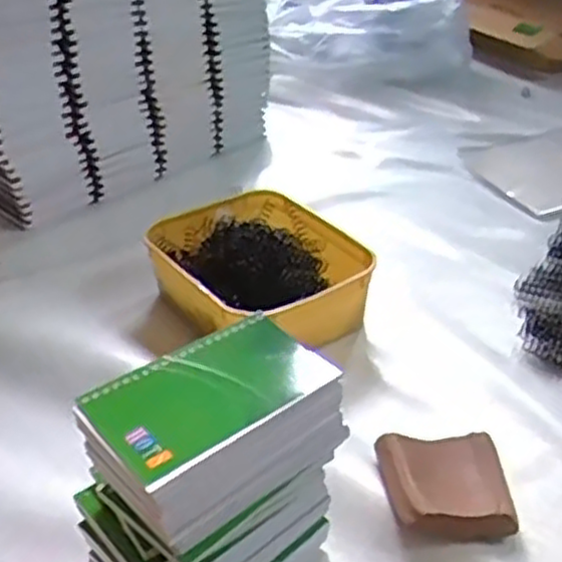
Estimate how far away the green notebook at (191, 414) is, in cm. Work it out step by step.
Endpoints: (106, 451), (295, 340)
True size ≈ 12.5 cm
Size in the image = √((295 − 106)² + (451 − 340)²) = 219 px
Focal length ≈ 770 px
Distance = focal length × true size ÷ size in the image = 770 × 12.5 ÷ 219 = 43.9 cm
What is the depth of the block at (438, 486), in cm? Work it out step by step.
Endpoints: (383, 485), (508, 485)
True size ≈ 8.6 cm
Size in the image = 508 − 383 = 125 px
Distance = focal length × true size ÷ size in the image = 770 × 8.6 ÷ 125 = 53.0 cm
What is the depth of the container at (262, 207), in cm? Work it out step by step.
Endpoints: (145, 236), (376, 266)
True size ≈ 21.8 cm
Size in the image = √((376 − 145)² + (266 − 236)²) = 233 px
Distance = focal length × true size ÷ size in the image = 770 × 21.8 ÷ 233 = 72.0 cm
